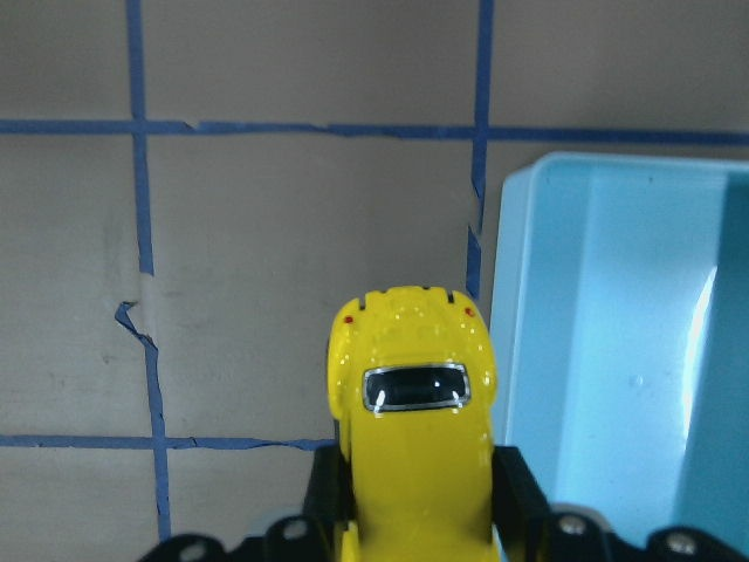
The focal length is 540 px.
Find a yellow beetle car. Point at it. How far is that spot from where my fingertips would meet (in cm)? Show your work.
Where the fingertips would meet: at (418, 480), depth ≈ 16.0 cm
Yellow beetle car: at (412, 375), depth ≈ 13.8 cm
Forward = object depth - fingertip depth = 13.8 - 16.0 = -2.2 cm
Right of the fingertips ≈ -0.3 cm
Down from the fingertips ≈ -3.5 cm
Straight-line distance = √(forward² + right² + down²) = √((-2.2)² + (-0.3)² + (-3.5)²) = 4.1 cm
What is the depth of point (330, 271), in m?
0.39
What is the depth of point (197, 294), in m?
0.40
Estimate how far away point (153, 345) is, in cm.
40.6
